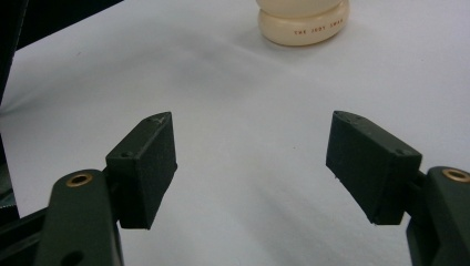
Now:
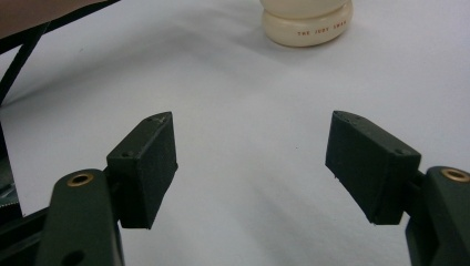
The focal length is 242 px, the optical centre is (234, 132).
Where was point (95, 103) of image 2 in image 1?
[93, 106]
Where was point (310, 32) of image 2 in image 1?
[307, 31]
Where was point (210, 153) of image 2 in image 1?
[208, 154]
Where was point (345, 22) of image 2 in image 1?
[342, 21]
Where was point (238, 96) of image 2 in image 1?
[236, 97]
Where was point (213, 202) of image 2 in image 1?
[211, 204]
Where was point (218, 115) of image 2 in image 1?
[216, 116]
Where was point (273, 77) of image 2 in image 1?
[270, 76]
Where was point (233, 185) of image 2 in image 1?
[231, 187]
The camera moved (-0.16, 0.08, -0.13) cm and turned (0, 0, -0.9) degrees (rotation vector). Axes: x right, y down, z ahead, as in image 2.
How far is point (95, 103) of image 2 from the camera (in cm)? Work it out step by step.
Same point in image 1: (93, 106)
Lens distortion: small
With the camera's turn undone = (93, 106) rotated by (0, 0, 0.9) degrees = (93, 104)
Shift in x = 93 - 95 = -2 px, too small to triangulate
Depth by eye: about 27.8 cm
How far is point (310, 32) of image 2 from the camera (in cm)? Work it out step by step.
Same point in image 1: (307, 31)
Lens distortion: small
With the camera's turn undone = (307, 31) rotated by (0, 0, 0.9) degrees = (309, 32)
Shift in x = 309 - 310 = -1 px, too small to triangulate
Depth by eye: about 24.9 cm
